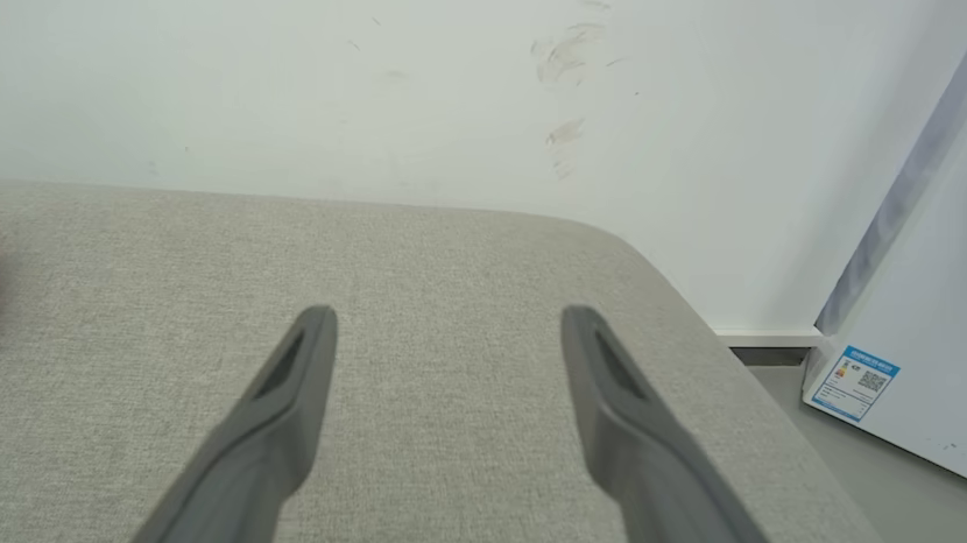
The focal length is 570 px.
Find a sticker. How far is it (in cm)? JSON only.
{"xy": [858, 379], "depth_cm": 77.0}
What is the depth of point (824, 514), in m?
0.27
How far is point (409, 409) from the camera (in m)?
0.27
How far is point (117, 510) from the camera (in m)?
0.21
